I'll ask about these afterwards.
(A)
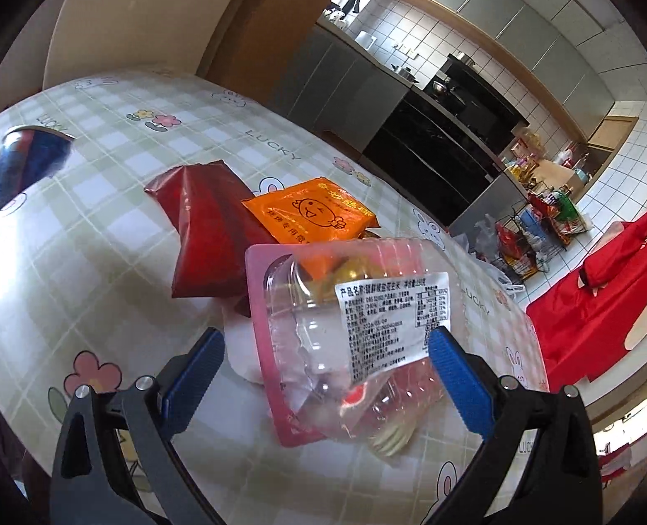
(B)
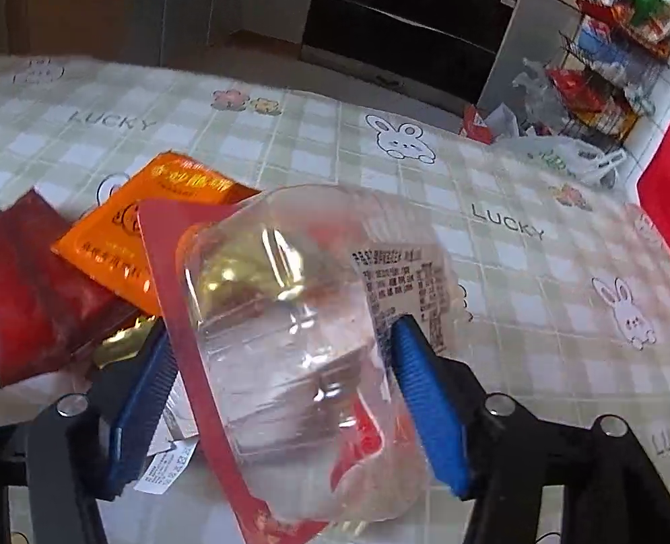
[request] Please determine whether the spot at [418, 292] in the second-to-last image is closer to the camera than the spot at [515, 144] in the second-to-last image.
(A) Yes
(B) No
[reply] A
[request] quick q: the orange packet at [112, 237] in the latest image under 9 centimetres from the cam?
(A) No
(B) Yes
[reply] A
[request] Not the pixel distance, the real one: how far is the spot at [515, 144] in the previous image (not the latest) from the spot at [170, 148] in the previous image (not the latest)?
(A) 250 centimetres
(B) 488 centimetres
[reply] A
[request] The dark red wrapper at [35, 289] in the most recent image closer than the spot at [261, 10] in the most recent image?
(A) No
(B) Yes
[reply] B
